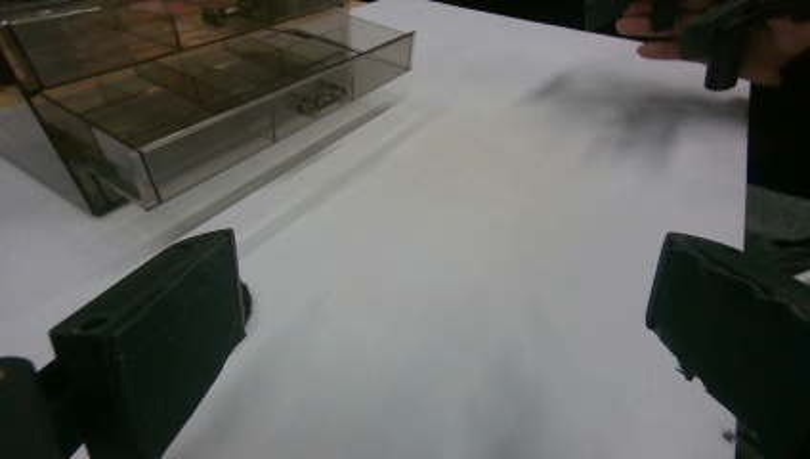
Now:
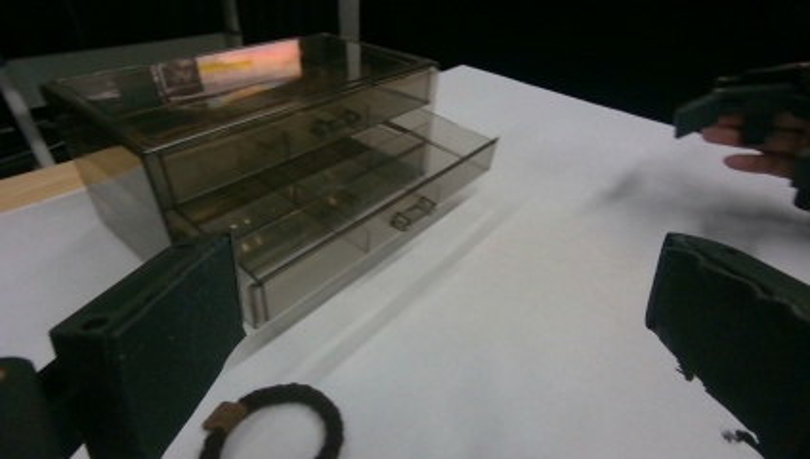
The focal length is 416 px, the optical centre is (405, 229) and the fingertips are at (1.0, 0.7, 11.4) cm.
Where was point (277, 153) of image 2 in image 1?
[165, 41]
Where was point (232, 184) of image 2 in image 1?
[114, 71]
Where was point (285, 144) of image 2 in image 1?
[172, 28]
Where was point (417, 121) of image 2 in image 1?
[332, 25]
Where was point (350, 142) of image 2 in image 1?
[254, 38]
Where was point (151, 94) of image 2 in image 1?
out of view
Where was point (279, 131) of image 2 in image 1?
[162, 12]
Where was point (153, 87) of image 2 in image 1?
out of view
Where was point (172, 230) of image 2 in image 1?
[47, 122]
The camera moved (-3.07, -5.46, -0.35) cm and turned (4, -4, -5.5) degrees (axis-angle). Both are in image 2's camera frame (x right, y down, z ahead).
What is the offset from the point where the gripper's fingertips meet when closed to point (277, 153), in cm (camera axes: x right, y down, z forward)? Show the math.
Match in image 1: (165, 41)
Lens distortion: small
Without the rotation = (165, 41) rotated by (-4, 4, 5.5) degrees = (225, 62)
Shift in y = 62 - 153 = -91 px
Pixels from centre = 62 - 229 = -167 px
Depth = (focal length · move down - pixels from centre · move ahead) / shift = (416 · (-5.46) - (-167) · (-0.35)) / (-91) = (-2271.36 - 58.45) / (-91) = -2329.81 / (-91) = 25.6 cm
Right of the camera = (x - centre x) · depth / focal length = (277 - 405) · 25.6 / 416 = -7.9 cm
Down from the camera = (y - centre y) · depth / focal length = (153 - 229) · 25.6 / 416 = -4.7 cm
Offset = (right, down, depth) - fingertips = (-7.9, -4.7, 25.6) - (1.0, 0.7, 11.4) = (-8.9, -5.4, 14.2) cm
If I closed now, would that point be between the fingertips? no
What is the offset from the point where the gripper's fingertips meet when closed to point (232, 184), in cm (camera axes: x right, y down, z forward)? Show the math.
Match in image 1: (114, 71)
Lens distortion: small
Without the rotation = (114, 71) rotated by (-4, 4, 5.5) degrees = (175, 86)
Shift in y = 86 - 184 = -98 px
Pixels from centre = 86 - 229 = -143 px
Depth = (focal length · move down - pixels from centre · move ahead) / shift = (416 · (-5.46) - (-143) · (-0.35)) / (-98) = (-2271.36 - 50.05) / (-98) = -2321.41 / (-98) = 23.7 cm
Right of the camera = (x - centre x) · depth / focal length = (232 - 405) · 23.7 / 416 = -9.9 cm
Down from the camera = (y - centre y) · depth / focal length = (184 - 229) · 23.7 / 416 = -2.6 cm
Offset = (right, down, depth) - fingertips = (-9.9, -2.6, 23.7) - (1.0, 0.7, 11.4) = (-10.9, -3.3, 12.3) cm
If I closed now, would that point be between the fingertips? no
